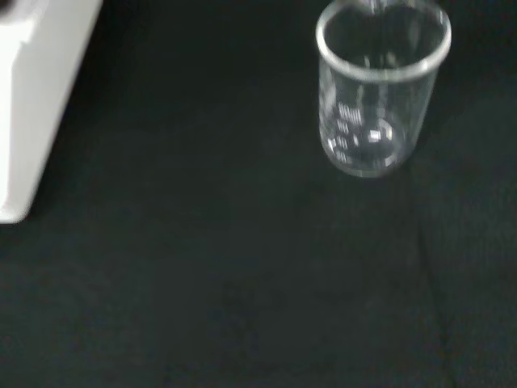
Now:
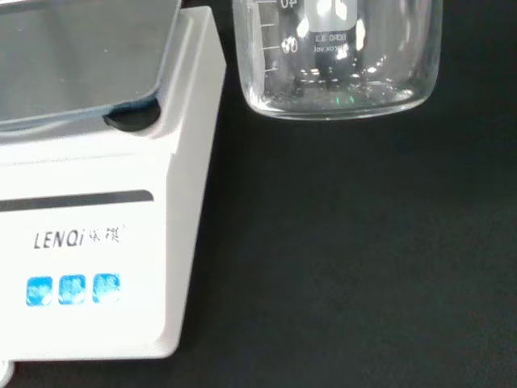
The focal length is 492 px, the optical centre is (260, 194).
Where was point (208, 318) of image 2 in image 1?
[62, 194]
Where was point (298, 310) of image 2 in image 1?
[140, 190]
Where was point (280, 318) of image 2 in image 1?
[123, 196]
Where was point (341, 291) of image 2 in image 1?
[179, 175]
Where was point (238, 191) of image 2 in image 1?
[108, 82]
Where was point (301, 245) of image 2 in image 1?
[155, 134]
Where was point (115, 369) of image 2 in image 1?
out of view
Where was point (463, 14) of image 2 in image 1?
out of view
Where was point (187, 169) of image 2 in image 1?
[44, 57]
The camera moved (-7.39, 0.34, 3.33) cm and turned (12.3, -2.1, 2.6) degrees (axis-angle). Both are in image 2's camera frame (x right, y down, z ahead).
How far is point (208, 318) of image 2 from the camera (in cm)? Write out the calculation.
Same point in image 1: (62, 194)
Lens distortion: small
Corrected for the turn = (62, 194) rotated by (-12.3, 2.1, -2.6) degrees = (81, 309)
Disparity in x = 81 - 208 = -127 px
Pixels from centre = 81 - 260 = -179 px
Depth = (focal length * move right - pixels from centre * move ahead) / disparity = (492 * (-7.39) - (-179) * 3.33) / (-127) = (-3635.88 - (-596.07)) / (-127) = -3039.81 / (-127) = 23.9 cm
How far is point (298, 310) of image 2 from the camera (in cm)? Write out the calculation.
Same point in image 1: (140, 190)
Lens distortion: small
Corrected for the turn = (140, 190) rotated by (-12.3, 2.1, -2.6) degrees = (159, 302)
Disparity in x = 159 - 298 = -139 px
Pixels from centre = 159 - 260 = -101 px
Depth = (focal length * move right - pixels from centre * move ahead) / disparity = (492 * (-7.39) - (-101) * 3.33) / (-139) = (-3635.88 - (-336.33)) / (-139) = -3299.55 / (-139) = 23.7 cm
